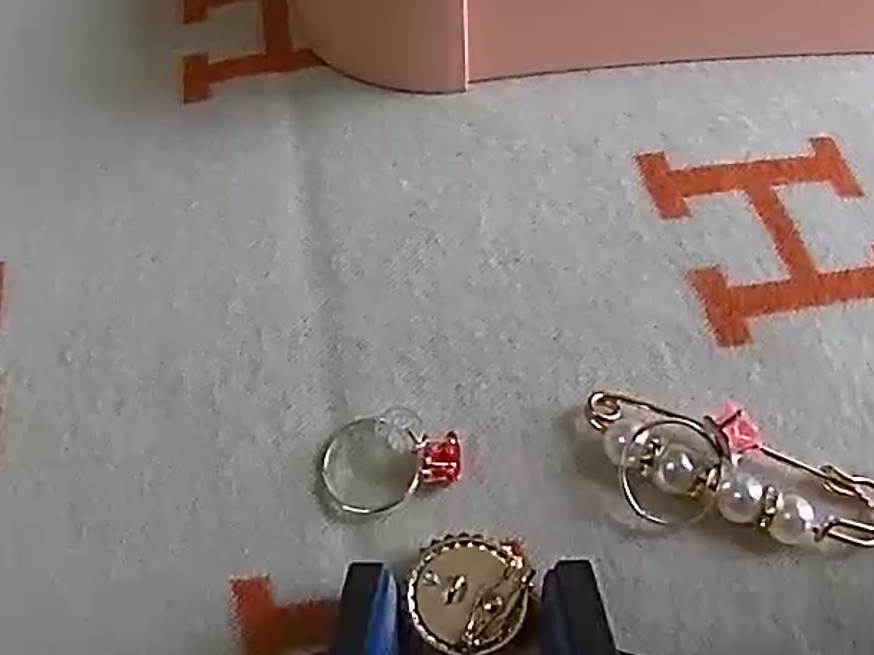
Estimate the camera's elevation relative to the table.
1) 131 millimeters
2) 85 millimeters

1

